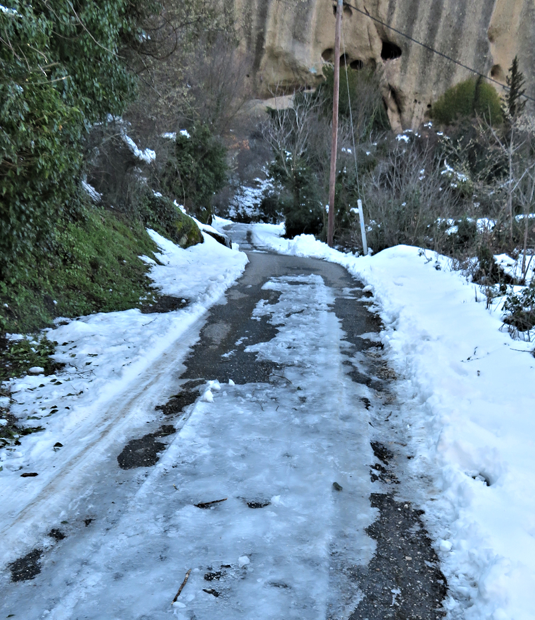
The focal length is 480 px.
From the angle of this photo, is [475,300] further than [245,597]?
Yes

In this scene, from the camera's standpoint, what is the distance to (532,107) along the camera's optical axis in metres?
30.1

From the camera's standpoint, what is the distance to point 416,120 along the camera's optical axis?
130 feet

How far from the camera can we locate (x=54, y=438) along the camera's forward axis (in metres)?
3.70

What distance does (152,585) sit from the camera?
7.74ft

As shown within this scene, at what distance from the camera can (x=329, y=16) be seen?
37.9 meters

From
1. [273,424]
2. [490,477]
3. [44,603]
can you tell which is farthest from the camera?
[273,424]

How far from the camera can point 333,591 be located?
2.34 meters

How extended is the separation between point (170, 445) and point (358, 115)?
3290 cm

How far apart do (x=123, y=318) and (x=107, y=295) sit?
1174 mm

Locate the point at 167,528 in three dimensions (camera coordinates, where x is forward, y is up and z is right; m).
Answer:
(2.76, -1.26, -0.58)

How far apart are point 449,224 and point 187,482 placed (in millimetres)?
10041

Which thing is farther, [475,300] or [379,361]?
[475,300]

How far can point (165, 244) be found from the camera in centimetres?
1368

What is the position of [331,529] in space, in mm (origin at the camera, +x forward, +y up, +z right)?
(2762, -1272, 374)

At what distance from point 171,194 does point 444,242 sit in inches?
565

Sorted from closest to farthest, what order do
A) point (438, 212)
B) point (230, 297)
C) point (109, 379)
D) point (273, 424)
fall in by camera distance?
point (273, 424) → point (109, 379) → point (230, 297) → point (438, 212)

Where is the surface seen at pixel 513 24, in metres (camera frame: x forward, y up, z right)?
(38.63, 22.98, 19.83)

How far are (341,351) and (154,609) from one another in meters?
3.87

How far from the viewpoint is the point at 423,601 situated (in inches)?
91.1

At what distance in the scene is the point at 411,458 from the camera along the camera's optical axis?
352 cm

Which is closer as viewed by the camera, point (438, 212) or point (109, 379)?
point (109, 379)

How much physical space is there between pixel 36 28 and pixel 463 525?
531cm
